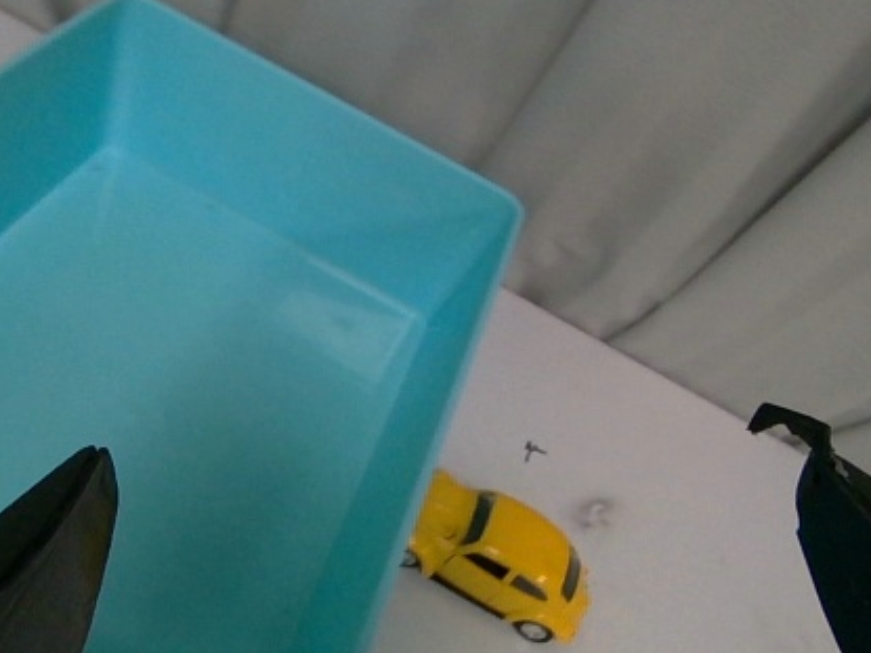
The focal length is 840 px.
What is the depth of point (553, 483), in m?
0.466
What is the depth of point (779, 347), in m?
0.483
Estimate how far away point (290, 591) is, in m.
0.367
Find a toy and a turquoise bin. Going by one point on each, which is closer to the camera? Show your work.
Toy: at (494, 549), depth ≈ 37.6 cm
Turquoise bin: at (143, 248), depth ≈ 46.8 cm
Comparison: 37.6 < 46.8
Answer: toy
